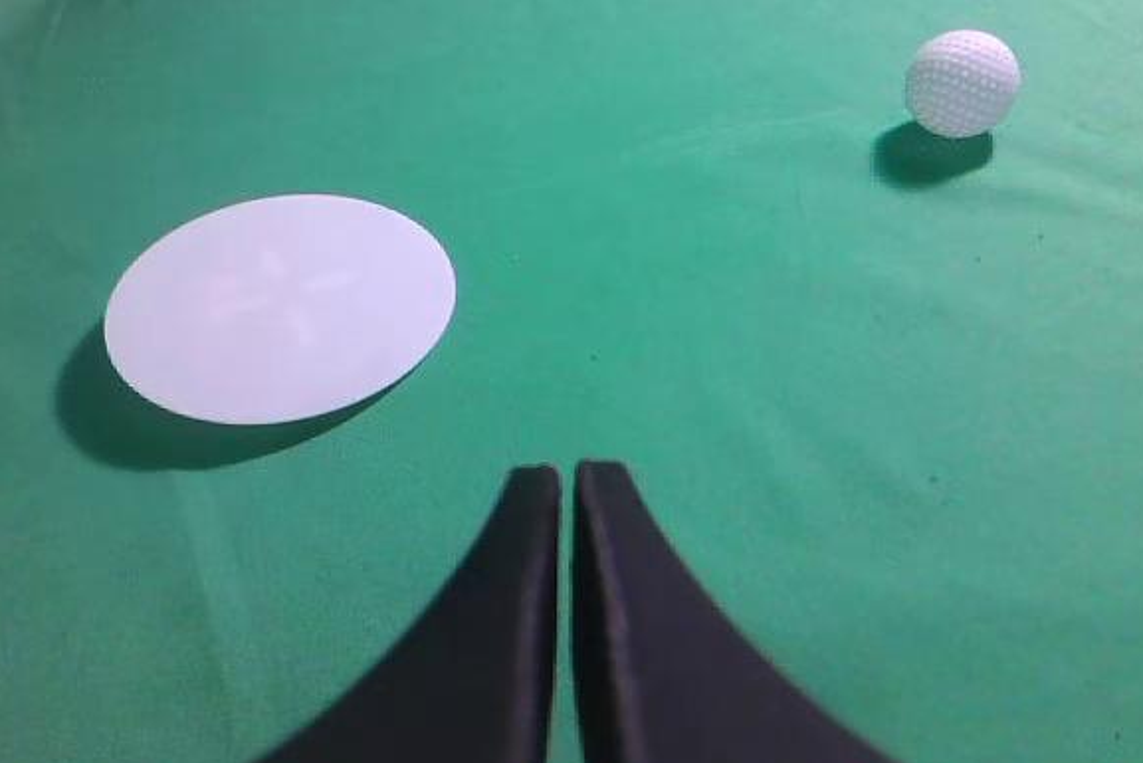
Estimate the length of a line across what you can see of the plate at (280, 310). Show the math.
Real size ~ 11.8 cm
Edges: (106, 334), (457, 284)
Size in pixels = sqrt((457 - 106)**2 + (334 - 284)**2) = 355 px
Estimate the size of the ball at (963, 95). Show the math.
Real size ~ 4.0 cm
Edges: (963, 30), (963, 139)
Size in pixels = 139 - 30 = 109 px
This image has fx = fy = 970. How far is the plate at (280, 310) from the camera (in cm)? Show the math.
Depth = focal length * real size / size in pixels = 970 * 11.8 / 355 = 32.2 cm
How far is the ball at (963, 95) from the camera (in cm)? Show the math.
Depth = focal length * real size / size in pixels = 970 * 4.0 / 109 = 35.6 cm
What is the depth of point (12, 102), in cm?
50.8
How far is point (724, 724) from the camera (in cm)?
6.7
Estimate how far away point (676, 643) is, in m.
0.079
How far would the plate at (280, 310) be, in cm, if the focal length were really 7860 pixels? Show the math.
Depth = focal length * real size / size in pixels = 7860 * 11.8 / 355 = 261.3 cm
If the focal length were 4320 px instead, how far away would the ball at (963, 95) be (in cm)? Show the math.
Depth = focal length * real size / size in pixels = 4320 * 4.0 / 109 = 158.5 cm
